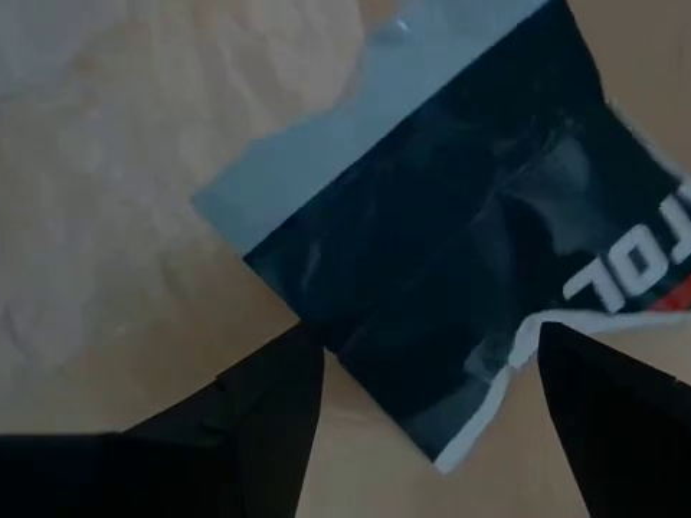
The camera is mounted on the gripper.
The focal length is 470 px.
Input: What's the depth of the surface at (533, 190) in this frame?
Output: ~12.7 cm
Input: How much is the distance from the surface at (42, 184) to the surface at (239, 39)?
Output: ~6.1 cm
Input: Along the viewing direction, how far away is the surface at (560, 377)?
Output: ~8.9 cm
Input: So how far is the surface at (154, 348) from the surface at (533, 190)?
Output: ~10.9 cm
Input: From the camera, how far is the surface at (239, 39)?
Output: ~12.3 cm
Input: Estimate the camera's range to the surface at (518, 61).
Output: ~12.6 cm
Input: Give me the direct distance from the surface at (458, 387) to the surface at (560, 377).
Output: ~4.1 cm
